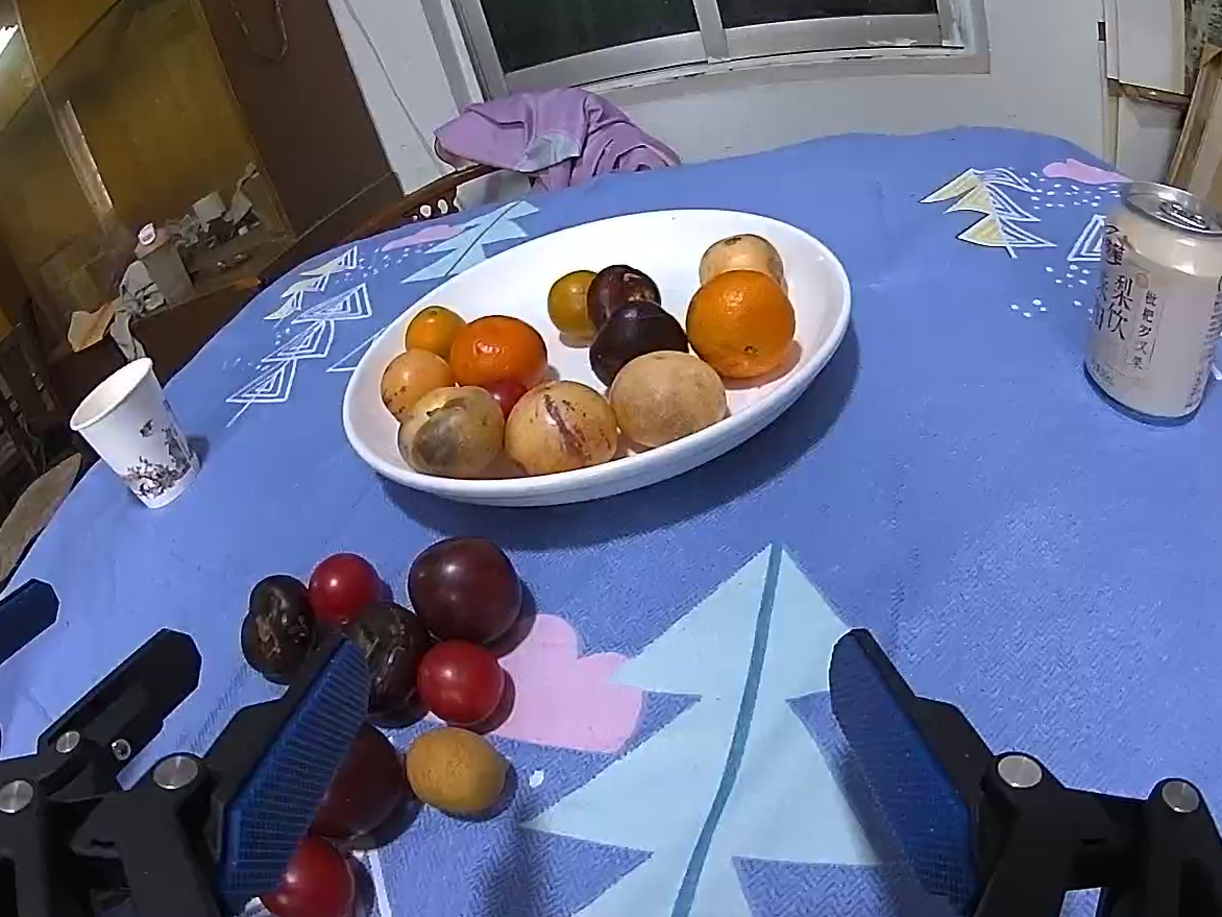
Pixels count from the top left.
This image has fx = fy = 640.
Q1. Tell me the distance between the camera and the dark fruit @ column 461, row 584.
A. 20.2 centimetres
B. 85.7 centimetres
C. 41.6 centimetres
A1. A

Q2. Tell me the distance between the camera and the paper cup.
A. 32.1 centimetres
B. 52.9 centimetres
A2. A

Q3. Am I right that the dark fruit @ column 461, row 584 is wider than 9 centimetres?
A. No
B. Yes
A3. A

